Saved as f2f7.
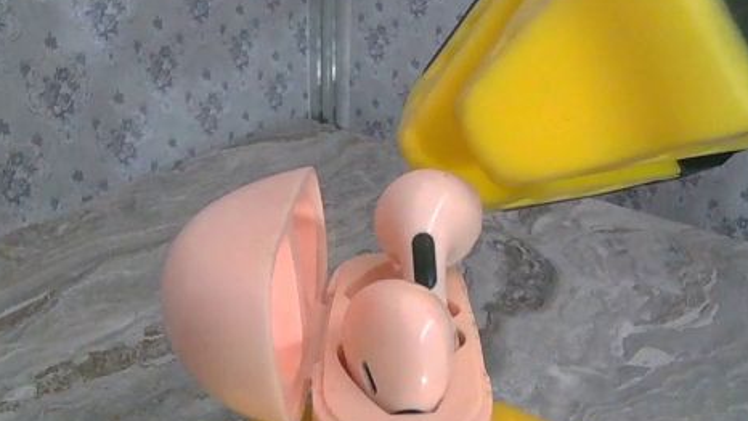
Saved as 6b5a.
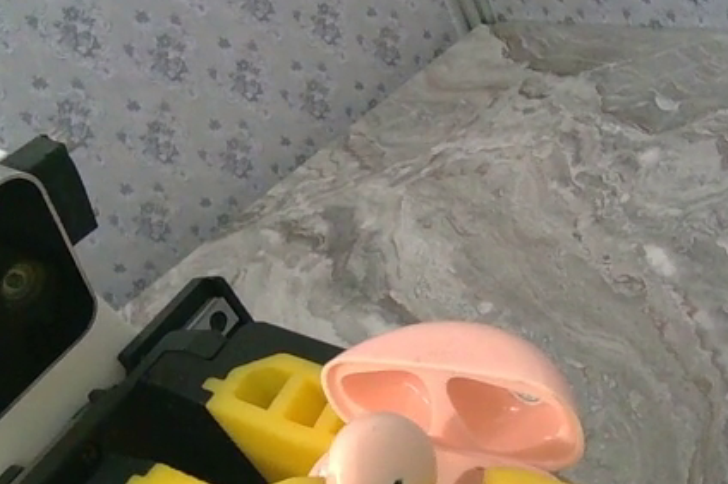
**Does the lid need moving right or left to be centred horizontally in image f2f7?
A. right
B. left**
A

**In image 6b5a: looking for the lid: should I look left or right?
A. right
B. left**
A

